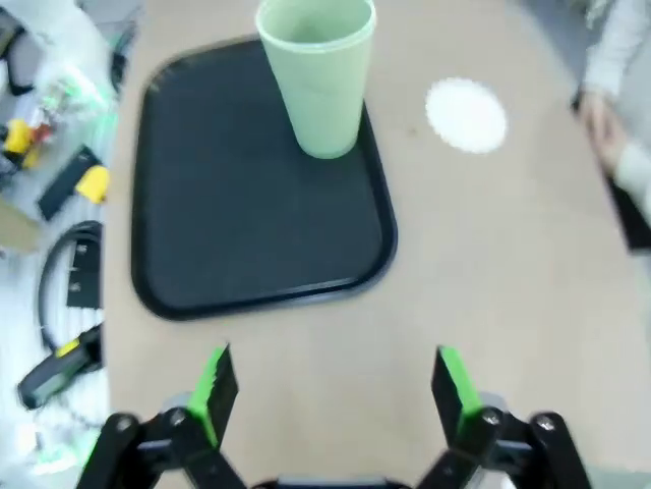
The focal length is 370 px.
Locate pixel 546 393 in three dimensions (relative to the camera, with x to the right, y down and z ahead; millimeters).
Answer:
(214, 133, 298)

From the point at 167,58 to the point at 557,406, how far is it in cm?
62.8

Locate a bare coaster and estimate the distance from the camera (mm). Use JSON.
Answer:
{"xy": [467, 114], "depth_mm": 382}

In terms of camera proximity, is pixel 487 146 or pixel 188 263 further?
pixel 487 146

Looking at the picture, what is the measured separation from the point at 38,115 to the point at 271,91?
55.3 cm

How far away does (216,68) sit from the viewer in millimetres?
407

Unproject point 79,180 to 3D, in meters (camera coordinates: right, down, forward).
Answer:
(-0.432, -0.133, 0.537)

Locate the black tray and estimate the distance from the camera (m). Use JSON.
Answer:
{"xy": [235, 204], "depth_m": 0.356}

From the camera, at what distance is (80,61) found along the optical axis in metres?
0.522

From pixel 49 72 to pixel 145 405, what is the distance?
0.661 metres

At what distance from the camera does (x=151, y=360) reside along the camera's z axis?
0.320 metres

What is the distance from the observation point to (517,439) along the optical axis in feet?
0.278

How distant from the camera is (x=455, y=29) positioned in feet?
1.381

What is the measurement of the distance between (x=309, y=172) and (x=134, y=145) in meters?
0.216

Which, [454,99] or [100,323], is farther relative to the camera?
[100,323]

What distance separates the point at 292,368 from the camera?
31.6 centimetres

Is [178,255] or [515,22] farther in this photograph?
[515,22]

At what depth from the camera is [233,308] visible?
327 mm

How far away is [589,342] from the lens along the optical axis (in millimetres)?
309
